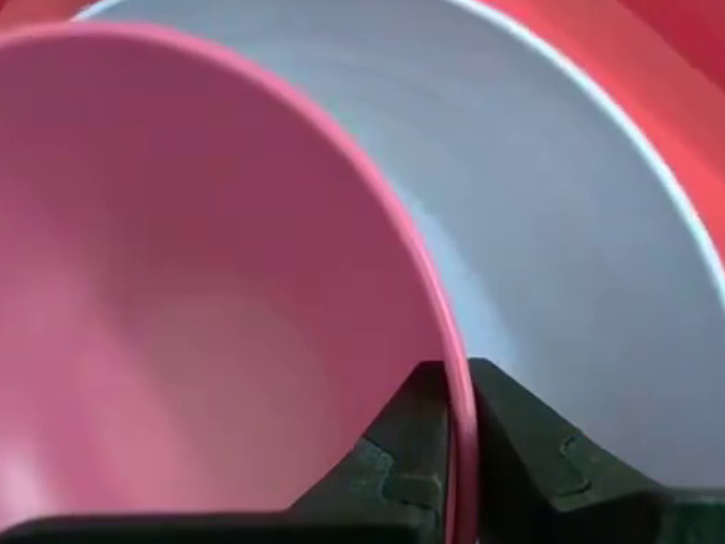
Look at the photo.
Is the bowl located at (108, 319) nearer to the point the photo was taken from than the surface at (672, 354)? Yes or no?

no

